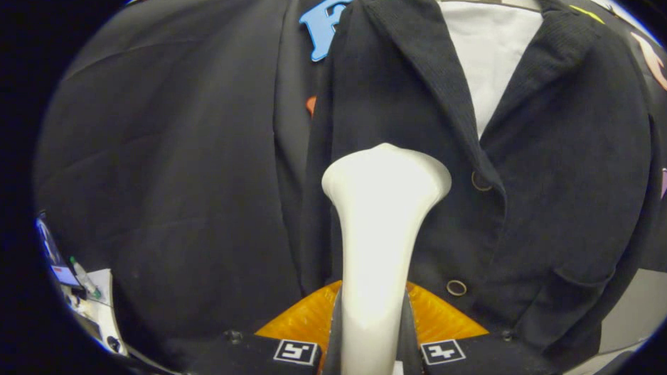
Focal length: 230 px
Give me the depth of the spot at (355, 263).
around 11.7 cm
Which one is farther, camera-wise: the spot at (398, 305) or the spot at (247, 197)?
the spot at (247, 197)
I'd like the distance from the camera to the spot at (233, 55).
around 65.5 cm
In this picture, how far from the camera is the spot at (377, 339)?
around 8.7 cm
closest to cam between the spot at (362, 331) and the spot at (457, 100)?
the spot at (362, 331)
Estimate, in the real 3D scene, the distance from the spot at (362, 331) to the spot at (457, 100).
around 19.5 cm
what is distance between the spot at (398, 305) and the spot at (377, 339)
around 2.4 cm
what is distance between the spot at (355, 263) and the spot at (247, 197)
around 77.8 cm
